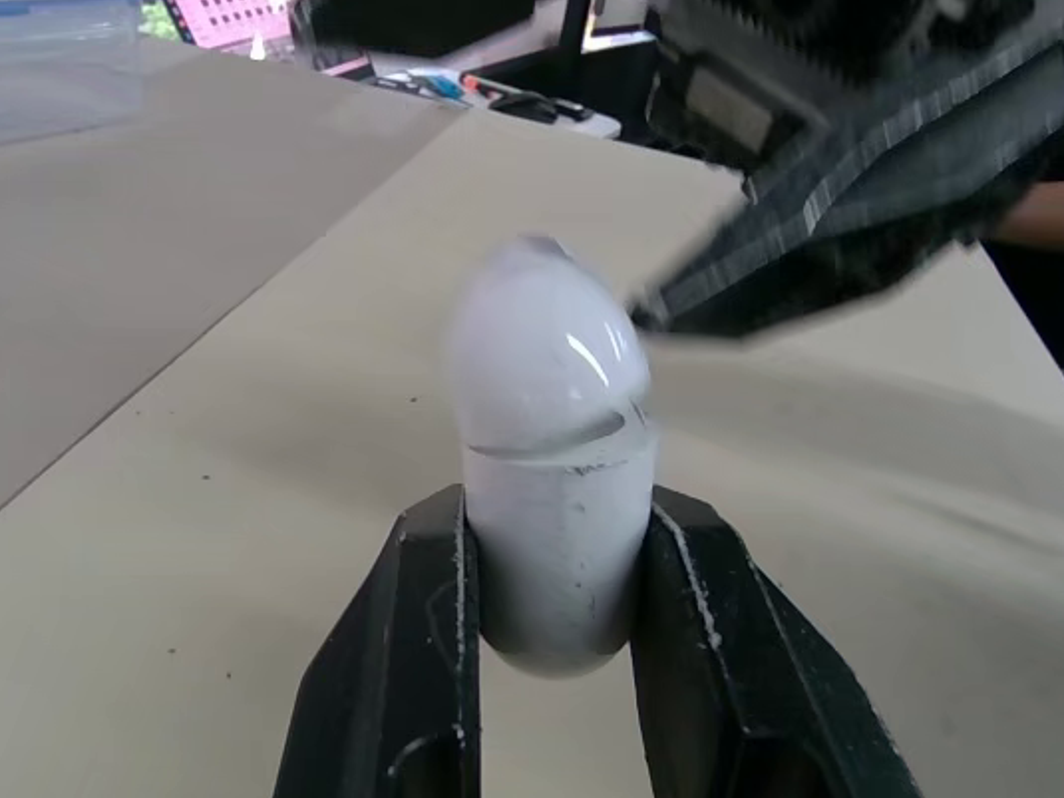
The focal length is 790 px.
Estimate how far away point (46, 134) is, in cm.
44.3
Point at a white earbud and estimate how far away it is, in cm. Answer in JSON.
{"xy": [545, 359], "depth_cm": 7.3}
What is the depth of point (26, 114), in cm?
43.0
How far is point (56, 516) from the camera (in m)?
0.219
